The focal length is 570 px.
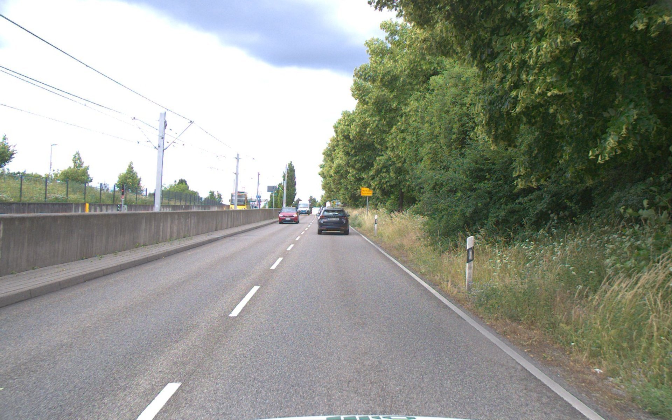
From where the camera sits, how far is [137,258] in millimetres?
14805

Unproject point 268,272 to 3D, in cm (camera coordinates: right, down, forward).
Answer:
(-173, 148, 1339)

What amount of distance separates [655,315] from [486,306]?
3.21 m

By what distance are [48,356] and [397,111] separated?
59.7 ft

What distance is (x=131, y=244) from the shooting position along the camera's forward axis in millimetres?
16620

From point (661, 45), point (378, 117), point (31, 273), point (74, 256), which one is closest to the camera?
point (661, 45)

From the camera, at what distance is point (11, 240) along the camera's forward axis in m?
10.2

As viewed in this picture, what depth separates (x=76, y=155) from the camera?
53538 millimetres

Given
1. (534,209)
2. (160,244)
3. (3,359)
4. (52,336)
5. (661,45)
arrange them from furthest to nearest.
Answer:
(160,244)
(534,209)
(661,45)
(52,336)
(3,359)

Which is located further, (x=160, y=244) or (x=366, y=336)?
(x=160, y=244)

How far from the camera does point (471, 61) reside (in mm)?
8452

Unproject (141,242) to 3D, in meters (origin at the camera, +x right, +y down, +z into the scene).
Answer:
(-6.20, 1.06, 17.56)

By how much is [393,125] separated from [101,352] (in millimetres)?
18067

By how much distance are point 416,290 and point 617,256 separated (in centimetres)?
362

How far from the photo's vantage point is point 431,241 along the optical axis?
15.9 m

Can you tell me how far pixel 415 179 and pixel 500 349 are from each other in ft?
44.0

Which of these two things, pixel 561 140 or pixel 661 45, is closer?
pixel 661 45

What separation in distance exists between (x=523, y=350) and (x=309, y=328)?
2.62 meters

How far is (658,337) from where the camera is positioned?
530 cm

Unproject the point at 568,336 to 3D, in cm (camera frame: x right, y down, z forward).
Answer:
(278, 152, 693)

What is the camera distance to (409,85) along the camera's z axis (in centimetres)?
2129

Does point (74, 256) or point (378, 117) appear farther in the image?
point (378, 117)

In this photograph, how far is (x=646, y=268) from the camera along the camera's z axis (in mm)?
7309
